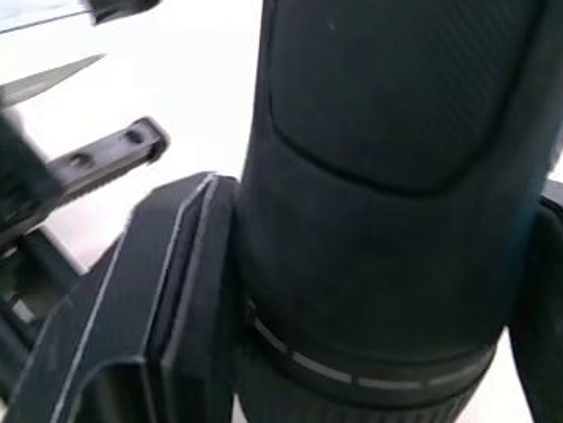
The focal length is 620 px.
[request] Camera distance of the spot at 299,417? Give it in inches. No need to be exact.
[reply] ~3 inches.
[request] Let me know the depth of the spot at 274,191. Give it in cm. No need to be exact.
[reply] ~7 centimetres.
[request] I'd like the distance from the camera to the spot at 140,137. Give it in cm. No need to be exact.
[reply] ~19 centimetres.
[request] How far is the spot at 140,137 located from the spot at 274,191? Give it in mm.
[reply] ~132 millimetres.
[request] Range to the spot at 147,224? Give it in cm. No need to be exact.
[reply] ~7 centimetres.
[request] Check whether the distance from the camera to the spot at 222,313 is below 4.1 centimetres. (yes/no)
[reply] No.
